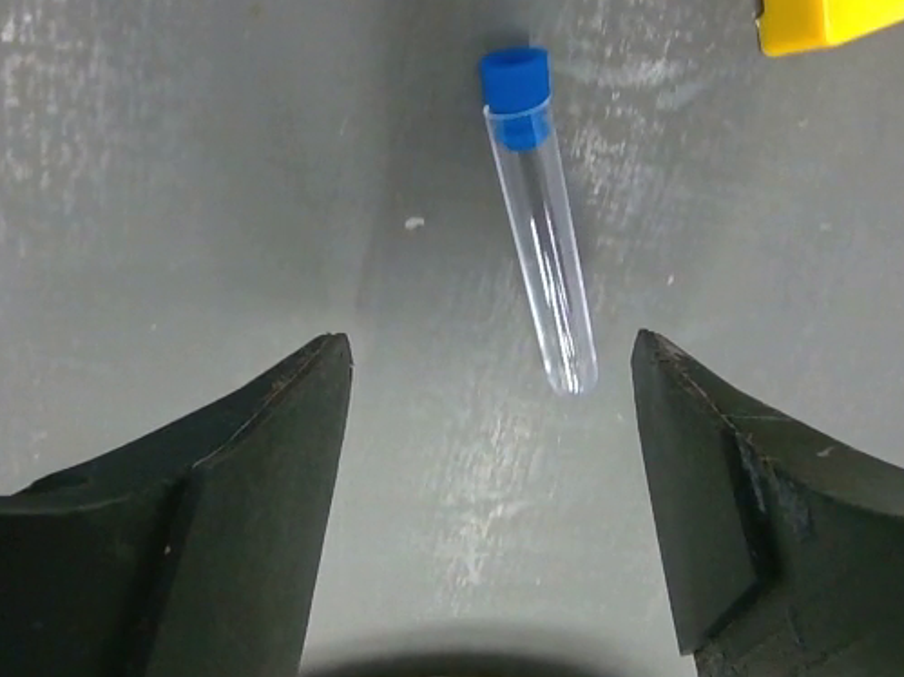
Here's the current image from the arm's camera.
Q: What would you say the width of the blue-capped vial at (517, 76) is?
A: 1.3 centimetres
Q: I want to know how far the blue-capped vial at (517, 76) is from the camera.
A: 12.8 centimetres
